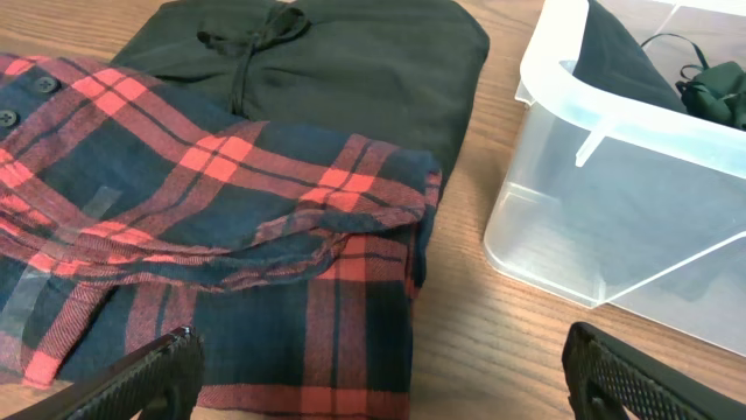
Q: The gripper should point straight at the garment at 351,65. How far must it move in each in-plane direction? Roughly is fine. Tell me briefly.
A: Roughly 17 millimetres left and 46 millimetres up.
Q: Report the depth value at the container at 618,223. Roughly is fine. Tell me briefly.
A: Its depth is about 159 millimetres.
Q: Is the plaid cloth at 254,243 less than 80 millimetres from the gripper's fingertips?
A: no
Q: How far is the container displaced sideways from the gripper fingers? Roughly is fine. Tell me briefly.
A: Approximately 104 millimetres right.
Q: Checking: how far is the garment at 351,65 from my camera right now? Roughly is fine. Tell me briefly.
A: Maybe 270 millimetres.
